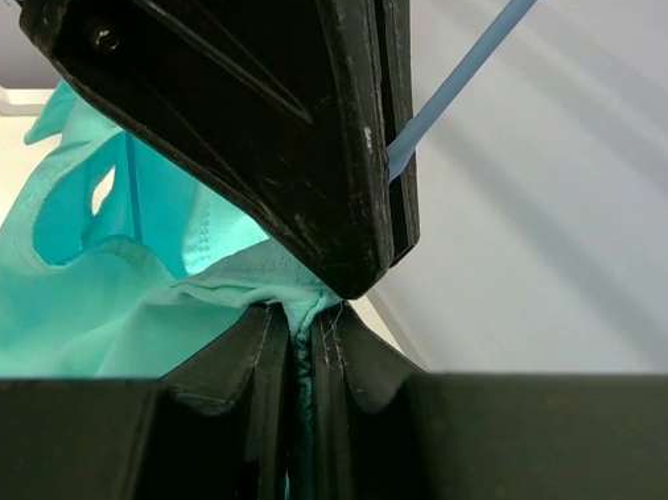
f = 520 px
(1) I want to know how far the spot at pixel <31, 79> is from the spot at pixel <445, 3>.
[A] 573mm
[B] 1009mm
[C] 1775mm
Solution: A
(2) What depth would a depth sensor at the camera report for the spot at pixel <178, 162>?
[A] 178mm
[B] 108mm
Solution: B
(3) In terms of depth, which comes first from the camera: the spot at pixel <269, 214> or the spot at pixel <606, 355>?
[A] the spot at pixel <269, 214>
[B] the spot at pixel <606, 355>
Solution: A
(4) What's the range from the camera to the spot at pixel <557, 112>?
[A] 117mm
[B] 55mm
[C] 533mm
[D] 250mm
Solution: C
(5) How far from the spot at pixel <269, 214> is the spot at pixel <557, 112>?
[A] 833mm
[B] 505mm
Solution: B
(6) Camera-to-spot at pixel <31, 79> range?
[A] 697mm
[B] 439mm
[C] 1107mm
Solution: A
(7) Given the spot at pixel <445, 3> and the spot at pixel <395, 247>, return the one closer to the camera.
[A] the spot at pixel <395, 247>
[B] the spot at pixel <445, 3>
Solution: A
